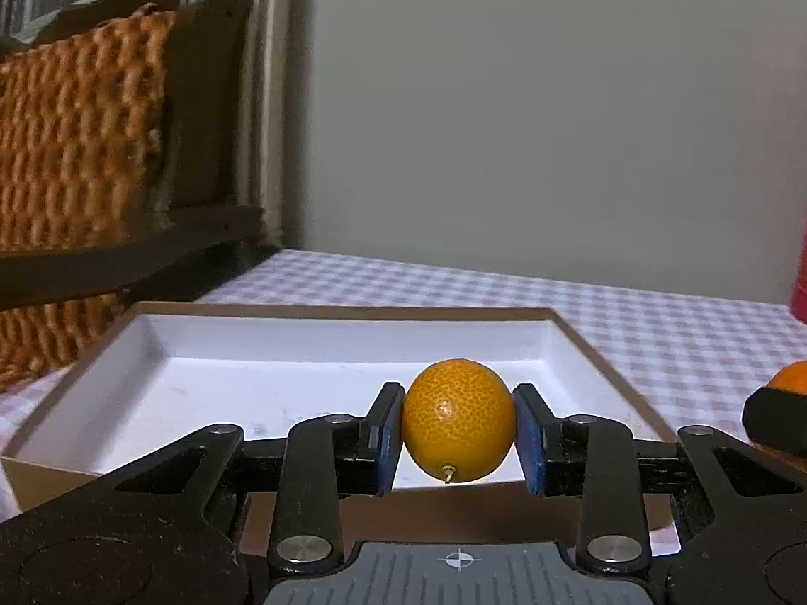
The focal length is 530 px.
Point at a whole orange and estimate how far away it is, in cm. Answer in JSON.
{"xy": [458, 416], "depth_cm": 12.7}
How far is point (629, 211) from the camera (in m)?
0.636
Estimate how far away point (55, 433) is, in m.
0.201
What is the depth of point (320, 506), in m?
0.071
